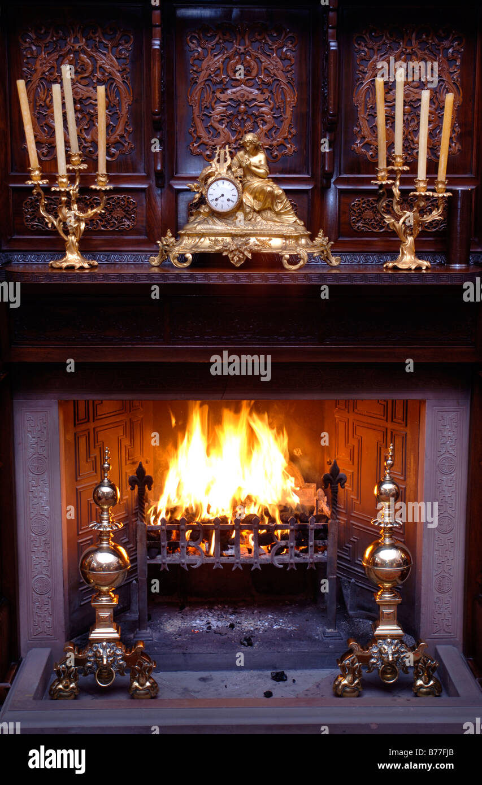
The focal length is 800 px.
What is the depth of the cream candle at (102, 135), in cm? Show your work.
Edges: (101, 85), (102, 174)
Physical size ≈ 31.3 cm
Size in the image = sqrt((102 - 101)^2 + (174 - 85)^2) = 89 px
Distance = focal length * physical size / size in the image = 800 * 31.3 / 89 = 281.3 cm
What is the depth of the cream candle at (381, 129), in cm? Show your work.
Edges: (379, 77), (382, 168)
Physical size ≈ 32.0 cm
Size in the image = sqrt((382 - 379)^2 + (168 - 77)^2) = 91 px
Distance = focal length * physical size / size in the image = 800 * 32.0 / 91 = 281.3 cm
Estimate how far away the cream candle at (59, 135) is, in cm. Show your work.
Edges: (56, 84), (62, 175)
Physical size ≈ 31.3 cm
Size in the image = sqrt((62 - 56)^2 + (175 - 84)^2) = 91 px
Distance = focal length * physical size / size in the image = 800 * 31.3 / 91 = 275.2 cm
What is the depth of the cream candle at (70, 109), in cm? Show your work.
Edges: (67, 64), (73, 154)
Physical size ≈ 30.7 cm
Size in the image = sqrt((73 - 67)^2 + (154 - 64)^2) = 90 px
Distance = focal length * physical size / size in the image = 800 * 30.7 / 90 = 272.9 cm
